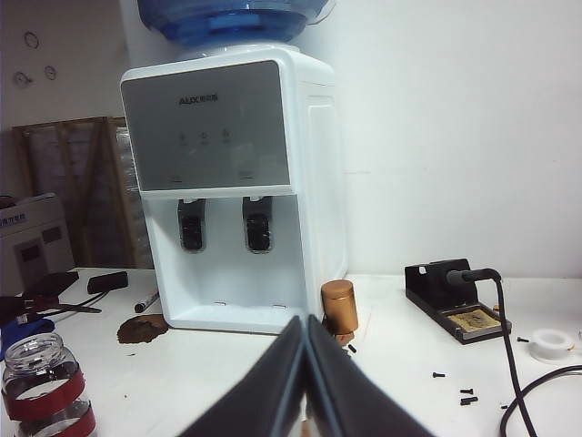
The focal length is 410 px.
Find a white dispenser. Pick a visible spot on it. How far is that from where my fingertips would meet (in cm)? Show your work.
Where the fingertips would meet: pixel (257, 378), depth ≈ 9.6 cm
White dispenser: pixel (233, 129), depth ≈ 52.4 cm
Ahead = object depth − fingertip depth = 52.4 − 9.6 = 42.8 cm
Right of the fingertips ≈ -7.1 cm
Down from the fingertips ≈ -14.8 cm
Distance = √(ahead² + right² + down²) = √(42.8² + (-7.1)² + (-14.8)²) = 45.8 cm
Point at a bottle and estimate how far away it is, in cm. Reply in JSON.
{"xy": [47, 402], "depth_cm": 36.3}
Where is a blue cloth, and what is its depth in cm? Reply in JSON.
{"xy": [13, 331], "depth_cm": 65.0}
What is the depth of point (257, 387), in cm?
7.2
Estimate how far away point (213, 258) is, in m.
0.64
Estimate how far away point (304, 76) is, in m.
0.53
